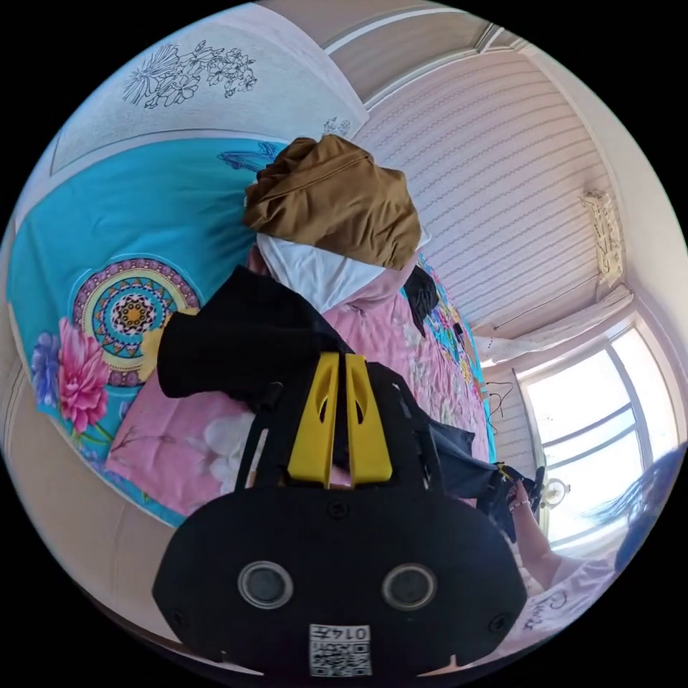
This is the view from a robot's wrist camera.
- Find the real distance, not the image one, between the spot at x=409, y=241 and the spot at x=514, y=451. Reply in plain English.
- Straight line: 7.5 feet.
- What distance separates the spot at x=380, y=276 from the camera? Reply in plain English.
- 1.4 feet, roughly.
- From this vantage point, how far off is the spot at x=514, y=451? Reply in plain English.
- Close to 4.8 feet.
